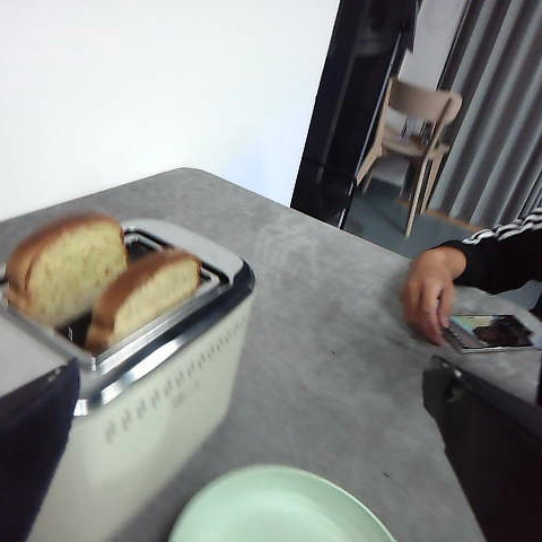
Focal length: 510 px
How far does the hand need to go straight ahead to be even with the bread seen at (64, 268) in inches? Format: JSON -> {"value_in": 10.0}
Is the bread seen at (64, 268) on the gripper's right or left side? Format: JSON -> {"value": "left"}
